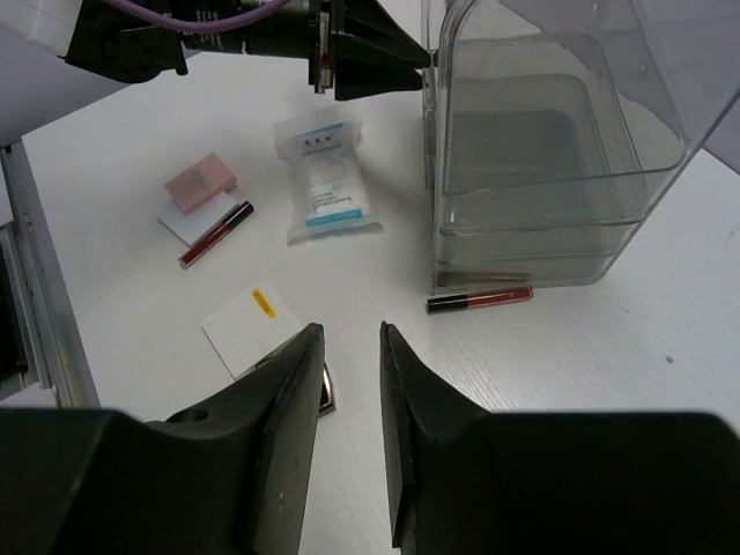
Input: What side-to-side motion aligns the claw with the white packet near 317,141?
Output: Left: 5.7 centimeters.
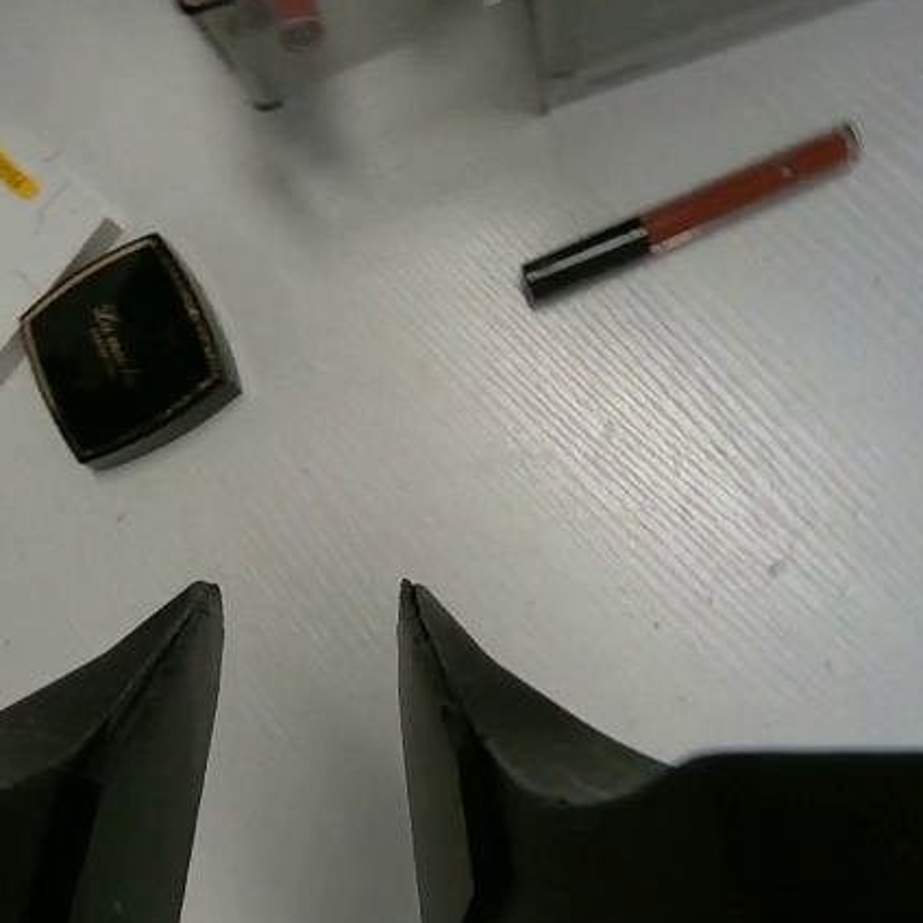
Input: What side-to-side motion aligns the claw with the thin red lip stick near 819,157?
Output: Right: 14.8 centimeters.
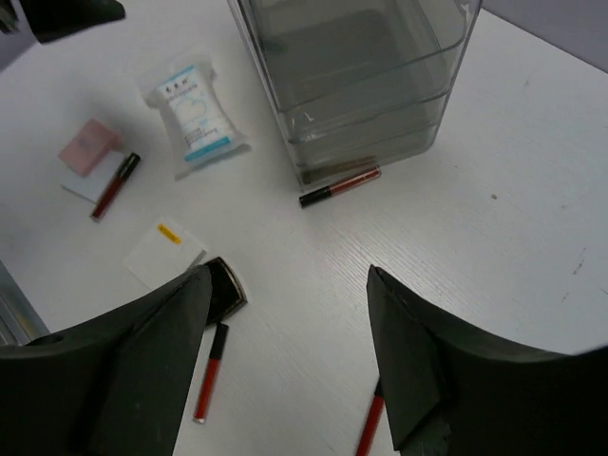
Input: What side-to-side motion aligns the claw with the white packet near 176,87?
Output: Left: 16.6 centimeters.
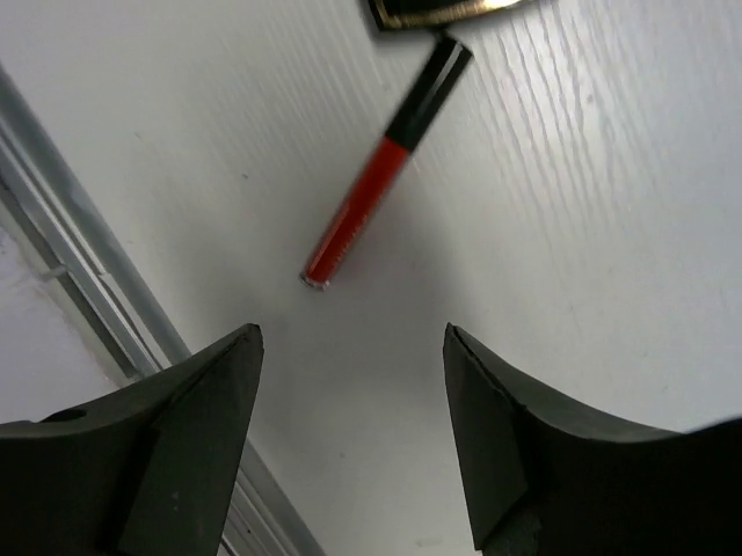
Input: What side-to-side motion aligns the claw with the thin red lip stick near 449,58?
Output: Right: 3.2 centimeters.
